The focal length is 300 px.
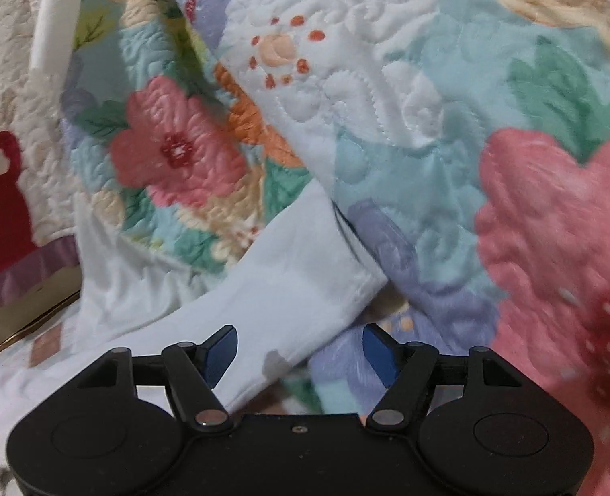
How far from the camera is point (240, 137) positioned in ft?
1.051

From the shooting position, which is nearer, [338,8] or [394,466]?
[394,466]

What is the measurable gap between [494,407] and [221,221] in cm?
28.5

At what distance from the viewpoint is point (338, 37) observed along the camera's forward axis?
0.129 m

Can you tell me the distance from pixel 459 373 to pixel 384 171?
9.7 centimetres

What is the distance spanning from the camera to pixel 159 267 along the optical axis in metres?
0.320

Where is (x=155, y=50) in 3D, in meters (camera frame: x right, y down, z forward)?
(-0.165, -0.224, 0.250)

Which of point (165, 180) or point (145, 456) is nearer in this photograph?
point (145, 456)

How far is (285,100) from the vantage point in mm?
161

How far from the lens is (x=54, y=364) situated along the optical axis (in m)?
0.247

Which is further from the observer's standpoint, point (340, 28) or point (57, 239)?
point (57, 239)

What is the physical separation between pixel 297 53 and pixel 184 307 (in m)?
0.236

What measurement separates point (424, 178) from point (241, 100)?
0.865 feet

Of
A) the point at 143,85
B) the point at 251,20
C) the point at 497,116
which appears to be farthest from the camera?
the point at 143,85

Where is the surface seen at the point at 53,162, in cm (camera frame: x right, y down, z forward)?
(-33.2, -12.0, 28.0)

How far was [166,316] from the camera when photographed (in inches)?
10.90

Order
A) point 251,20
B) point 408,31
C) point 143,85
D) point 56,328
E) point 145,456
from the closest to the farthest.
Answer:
point 145,456 → point 408,31 → point 251,20 → point 143,85 → point 56,328

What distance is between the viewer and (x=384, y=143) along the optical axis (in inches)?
5.28

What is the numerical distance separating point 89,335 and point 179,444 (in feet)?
1.080

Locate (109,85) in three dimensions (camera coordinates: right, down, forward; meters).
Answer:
(-0.216, -0.186, 0.245)

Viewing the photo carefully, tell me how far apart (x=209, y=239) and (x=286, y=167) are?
0.371 ft

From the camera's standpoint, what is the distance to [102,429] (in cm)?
4.3

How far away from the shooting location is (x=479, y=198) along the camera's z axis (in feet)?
0.365
